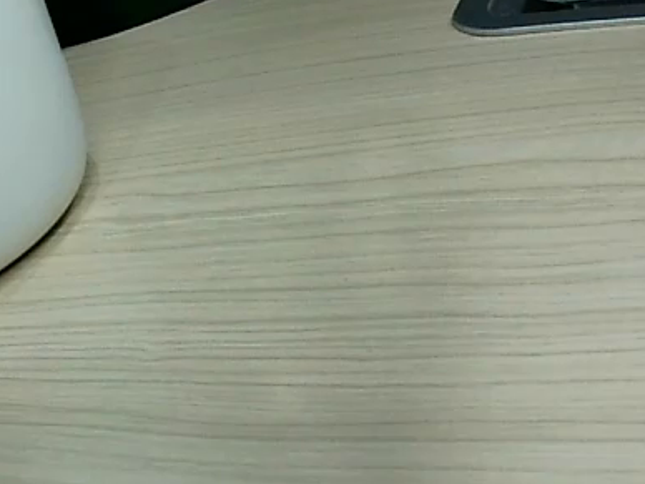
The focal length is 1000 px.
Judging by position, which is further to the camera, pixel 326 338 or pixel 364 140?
pixel 364 140

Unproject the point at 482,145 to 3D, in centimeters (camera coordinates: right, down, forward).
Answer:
(3.1, -1.9, 19.0)

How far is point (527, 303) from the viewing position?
14.6 centimetres

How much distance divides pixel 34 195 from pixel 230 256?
0.049 meters

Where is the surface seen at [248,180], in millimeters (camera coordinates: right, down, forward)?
(-15, -13, 206)

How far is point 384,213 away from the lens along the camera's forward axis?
0.179 metres

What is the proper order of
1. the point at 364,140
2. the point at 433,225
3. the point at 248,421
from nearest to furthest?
the point at 248,421
the point at 433,225
the point at 364,140

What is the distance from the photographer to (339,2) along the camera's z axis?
0.290 metres

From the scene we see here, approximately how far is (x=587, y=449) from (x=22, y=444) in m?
0.089

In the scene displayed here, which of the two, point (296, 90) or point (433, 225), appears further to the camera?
point (296, 90)

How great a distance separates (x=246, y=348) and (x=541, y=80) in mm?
93

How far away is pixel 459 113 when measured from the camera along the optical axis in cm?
20.4

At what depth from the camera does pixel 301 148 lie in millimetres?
211

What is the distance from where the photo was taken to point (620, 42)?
212 mm

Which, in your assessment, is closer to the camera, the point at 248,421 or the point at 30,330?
the point at 248,421

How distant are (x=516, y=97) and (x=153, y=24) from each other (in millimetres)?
167

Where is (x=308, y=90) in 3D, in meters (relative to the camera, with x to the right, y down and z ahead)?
(-0.003, -0.037, 0.238)

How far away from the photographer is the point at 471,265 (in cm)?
15.8

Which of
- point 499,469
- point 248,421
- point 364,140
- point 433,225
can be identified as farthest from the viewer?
point 364,140

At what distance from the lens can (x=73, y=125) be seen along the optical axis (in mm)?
218

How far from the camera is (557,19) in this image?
231mm

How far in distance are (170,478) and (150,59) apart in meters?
0.187

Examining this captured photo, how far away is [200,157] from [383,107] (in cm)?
4.3
